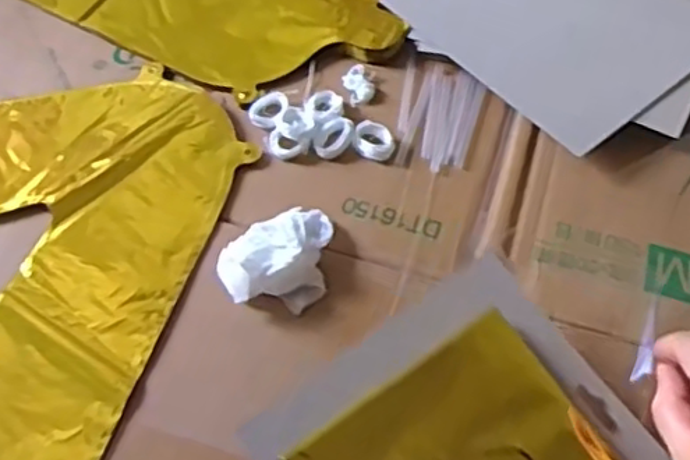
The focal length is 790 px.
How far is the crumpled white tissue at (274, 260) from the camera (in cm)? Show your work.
Endpoints: (216, 262), (319, 262)
Real size ≈ 6.1 cm
Size in pixels = 319 - 216 = 103 px
Distance from the camera = focal length · real size / size in pixels = 790 · 6.1 / 103 = 46.8 cm
